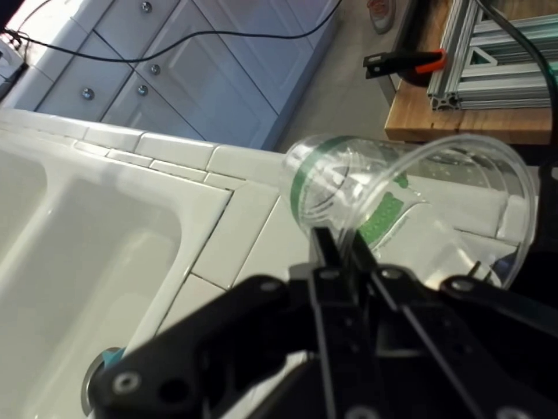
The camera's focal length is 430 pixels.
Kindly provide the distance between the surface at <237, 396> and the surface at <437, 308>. I'd say 5.5 cm.
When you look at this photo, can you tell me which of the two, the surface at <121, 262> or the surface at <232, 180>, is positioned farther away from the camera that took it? The surface at <121, 262> is deeper.
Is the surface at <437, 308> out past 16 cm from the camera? No.
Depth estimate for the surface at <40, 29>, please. Roughly 104.1 cm from the viewpoint.
